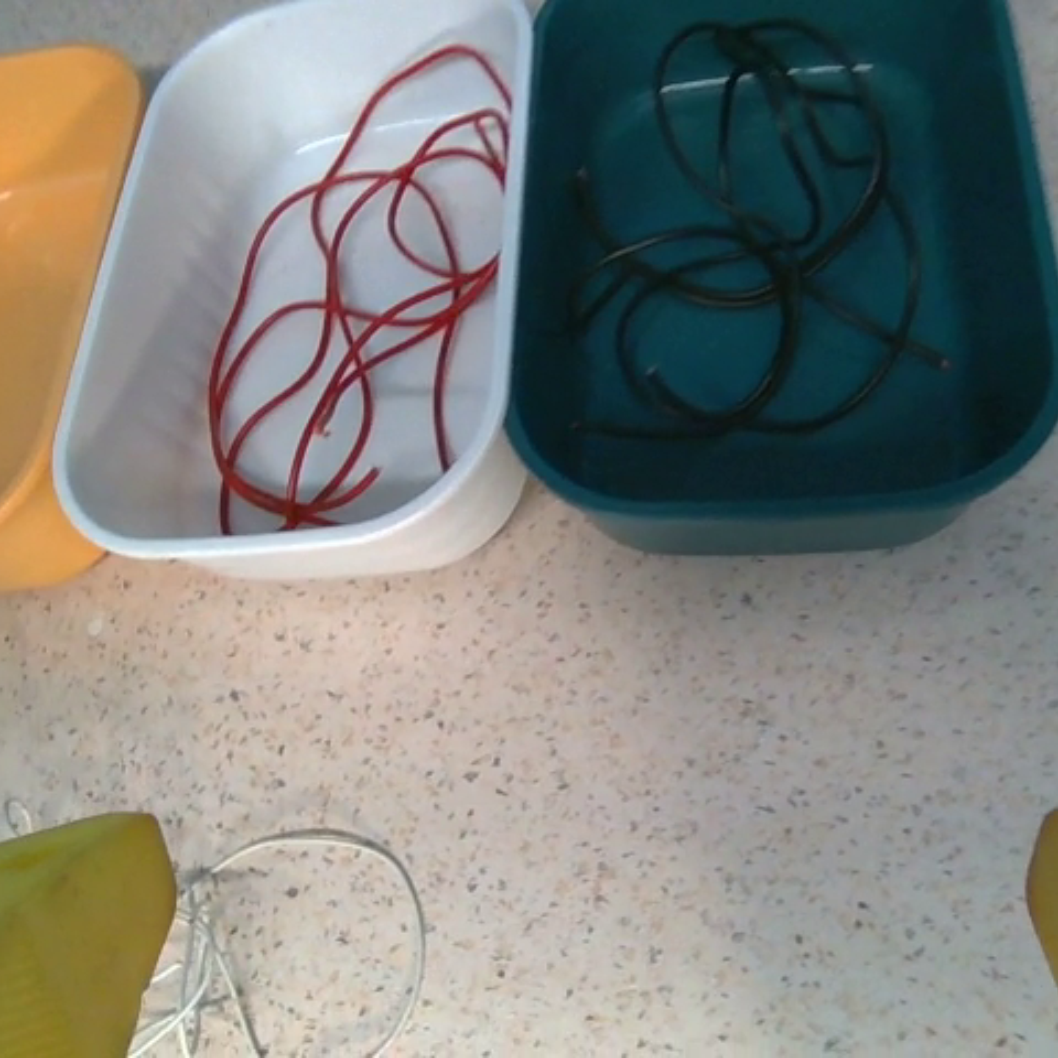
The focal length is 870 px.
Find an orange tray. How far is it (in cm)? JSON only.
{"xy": [1, 153], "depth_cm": 41.5}
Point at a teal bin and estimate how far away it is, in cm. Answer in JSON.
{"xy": [937, 439], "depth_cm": 29.6}
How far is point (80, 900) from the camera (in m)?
0.079
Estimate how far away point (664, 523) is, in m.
0.245
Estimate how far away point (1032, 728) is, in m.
0.261
